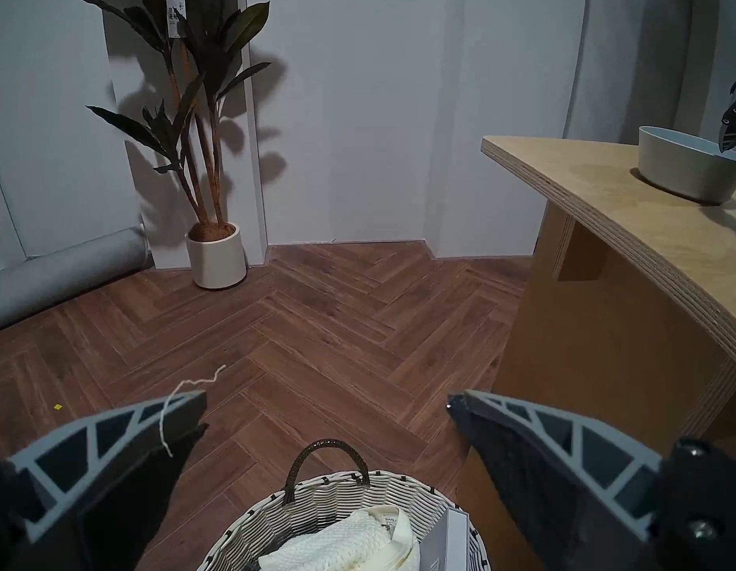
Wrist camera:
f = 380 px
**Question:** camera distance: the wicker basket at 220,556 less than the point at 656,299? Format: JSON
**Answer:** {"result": false}

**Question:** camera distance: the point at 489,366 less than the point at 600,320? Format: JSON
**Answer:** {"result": false}

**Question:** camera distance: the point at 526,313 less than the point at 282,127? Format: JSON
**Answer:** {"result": true}

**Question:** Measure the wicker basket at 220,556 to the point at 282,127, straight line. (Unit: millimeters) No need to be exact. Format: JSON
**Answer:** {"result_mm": 1556}

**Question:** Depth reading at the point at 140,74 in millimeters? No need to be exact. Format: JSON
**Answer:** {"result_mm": 1237}

